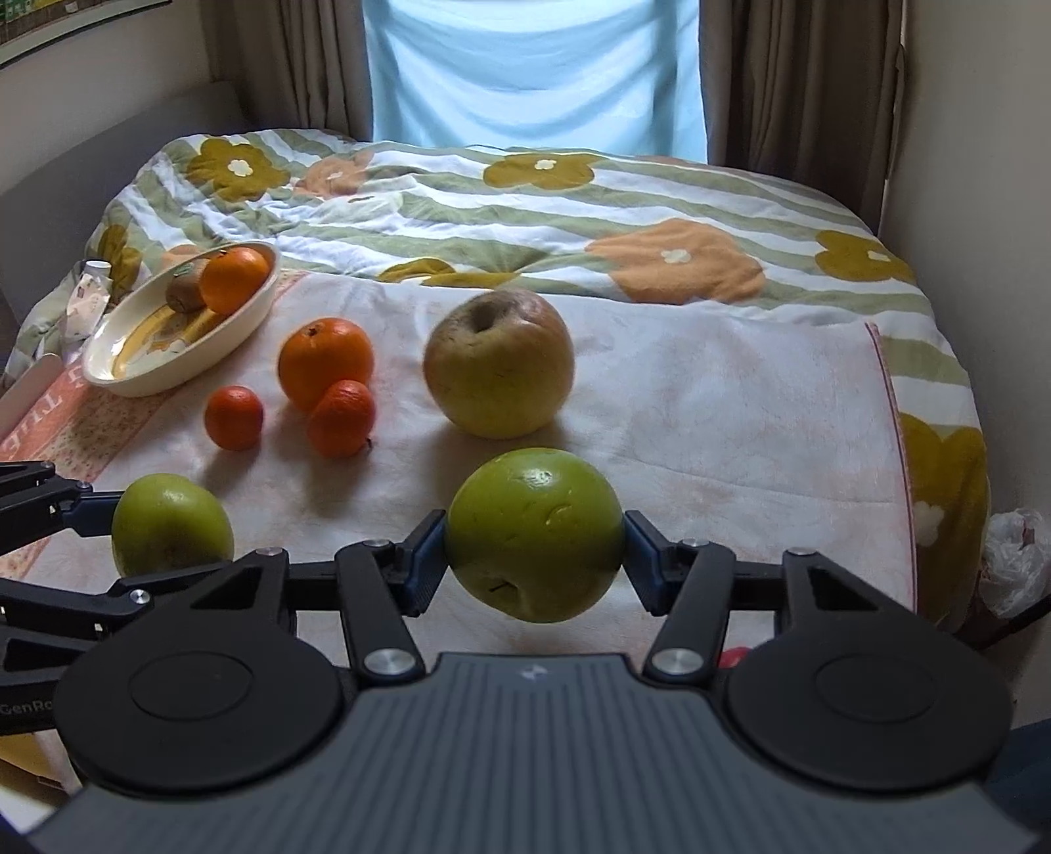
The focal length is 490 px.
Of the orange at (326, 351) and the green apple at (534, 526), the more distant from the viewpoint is the orange.
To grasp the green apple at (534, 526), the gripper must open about 5 cm.
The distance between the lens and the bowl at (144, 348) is 32 cm.
